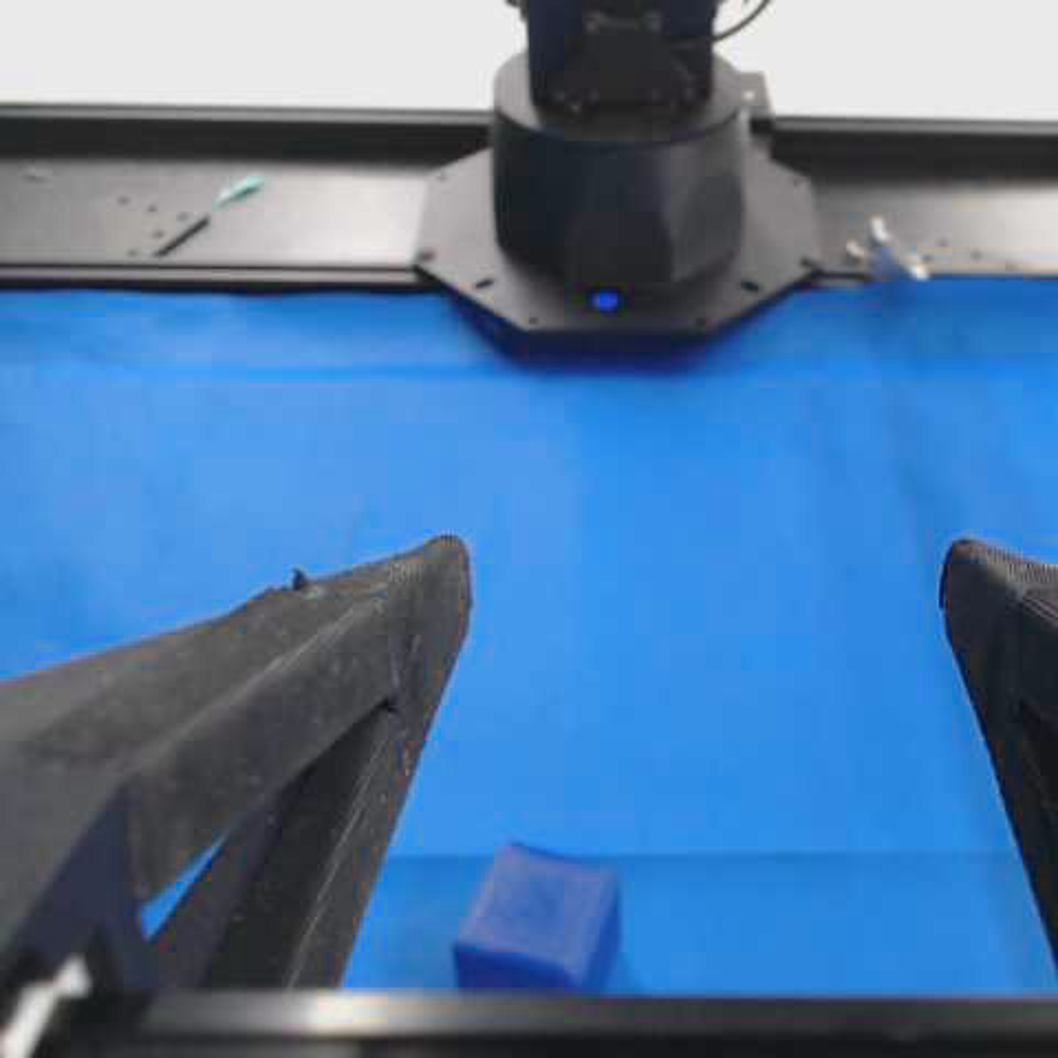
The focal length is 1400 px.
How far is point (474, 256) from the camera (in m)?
0.685
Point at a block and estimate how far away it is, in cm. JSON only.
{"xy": [541, 931], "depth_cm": 38.9}
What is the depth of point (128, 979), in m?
0.090
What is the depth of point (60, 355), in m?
0.654
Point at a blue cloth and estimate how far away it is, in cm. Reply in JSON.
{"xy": [708, 695], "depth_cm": 52.0}
